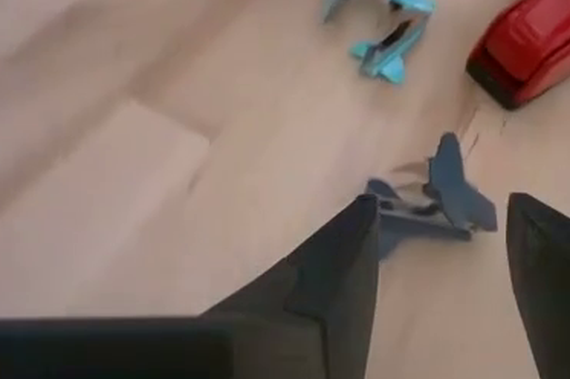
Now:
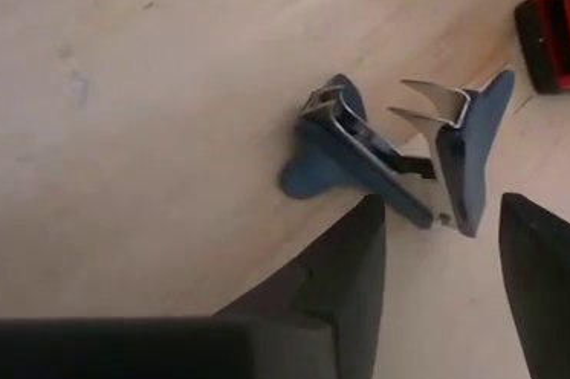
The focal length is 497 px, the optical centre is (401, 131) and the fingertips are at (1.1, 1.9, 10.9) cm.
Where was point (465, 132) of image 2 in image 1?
[434, 183]
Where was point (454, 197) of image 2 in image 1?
[456, 216]
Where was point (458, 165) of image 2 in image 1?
[442, 202]
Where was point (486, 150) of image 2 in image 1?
[462, 184]
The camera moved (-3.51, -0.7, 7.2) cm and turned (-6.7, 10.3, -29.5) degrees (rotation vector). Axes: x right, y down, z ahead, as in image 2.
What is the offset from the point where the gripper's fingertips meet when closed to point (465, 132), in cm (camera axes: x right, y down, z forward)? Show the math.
In image 1: (434, 183)
Lens distortion: small
With the camera's turn undone = (434, 183) rotated by (6.7, -10.3, 29.5) degrees = (333, 114)
Shift in x = 333 - 465 = -132 px
Pixels from centre = 333 - 401 = -68 px
Depth = (focal length × move right - pixels from centre × move ahead) / shift = (497 × (-3.51) - (-68) × 7.2) / (-132) = (-1744.47 - (-489.6)) / (-132) = -1254.87 / (-132) = 9.5 cm
Right of the camera = (x - centre x) × depth / focal length = (465 - 401) × 9.5 / 497 = 1.2 cm
Down from the camera = (y - centre y) × depth / focal length = (132 - 131) × 9.5 / 497 = 0.0 cm
Offset = (right, down, depth) - fingertips = (1.2, 0.0, 9.5) - (1.1, 1.9, 10.9) = (0.1, -1.9, -1.4) cm
Between the fingers? no
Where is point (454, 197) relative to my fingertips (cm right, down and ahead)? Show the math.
In image 1: (456, 216)
Lens distortion: small
With the camera's turn undone = (456, 216) rotated by (6.7, -10.3, 29.5) degrees = (336, 153)
Shift in x = 336 - 454 = -118 px
Pixels from centre = 336 - 401 = -65 px
Depth = (focal length × move right - pixels from centre × move ahead) / shift = (497 × (-3.51) - (-65) × 7.2) / (-118) = (-1744.47 - (-468)) / (-118) = -1276.47 / (-118) = 10.8 cm
Right of the camera = (x - centre x) × depth / focal length = (454 - 401) × 10.8 / 497 = 1.2 cm
Down from the camera = (y - centre y) × depth / focal length = (197 - 131) × 10.8 / 497 = 1.4 cm
Offset = (right, down, depth) - fingertips = (1.2, 1.4, 10.8) - (1.1, 1.9, 10.9) = (0.1, -0.5, -0.1) cm
Between the fingers? yes
